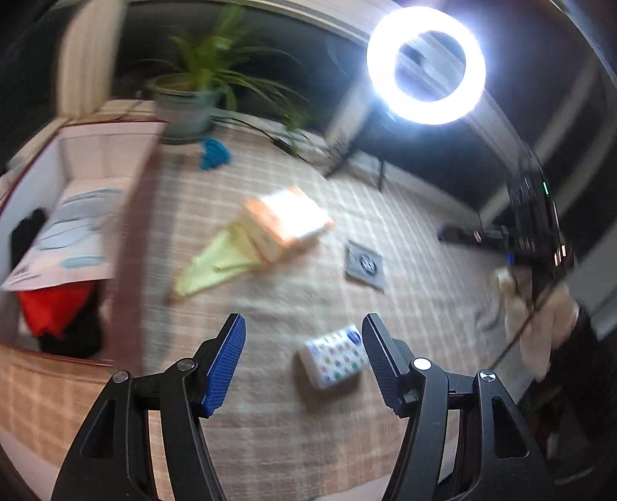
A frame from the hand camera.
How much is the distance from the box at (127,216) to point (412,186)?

In the real scene, the box at (127,216) and point (412,186) are separated by 78.0 centimeters, point to point.

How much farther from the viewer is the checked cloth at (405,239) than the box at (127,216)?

The extra depth of the checked cloth at (405,239) over the box at (127,216) is 23.5 centimeters.

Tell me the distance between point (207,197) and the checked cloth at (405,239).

As the crow flies, point (207,197) to the checked cloth at (405,239) is 40.0 centimeters.

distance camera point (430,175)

The picture puts point (430,175) at a depth of 73.7 centimeters.

